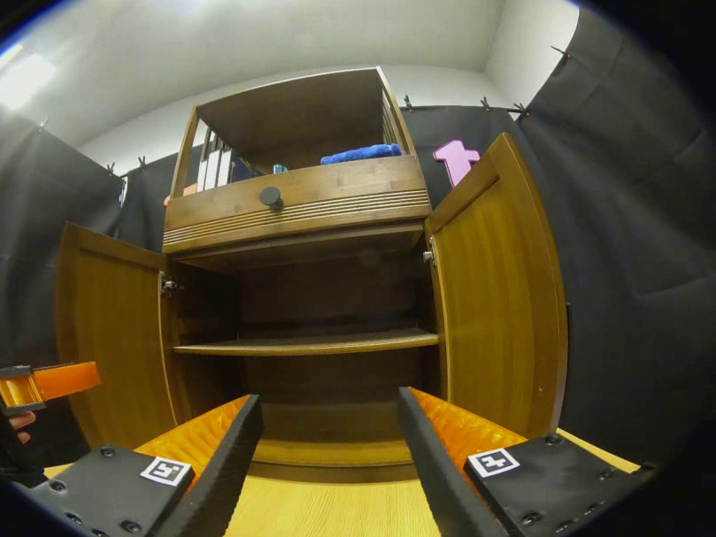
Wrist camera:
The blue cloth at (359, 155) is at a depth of 57.3 centimeters.
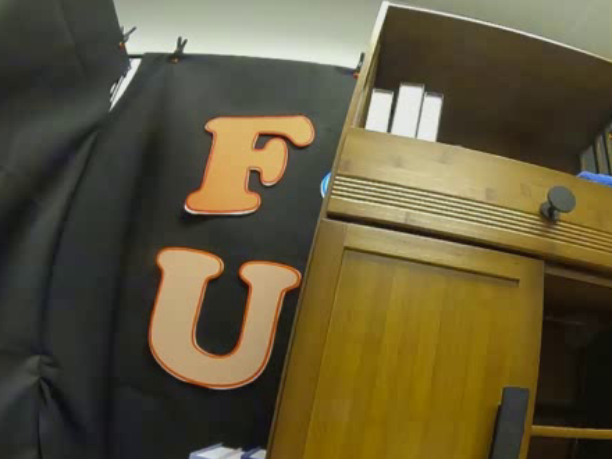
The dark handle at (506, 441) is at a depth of 35.5 centimeters.
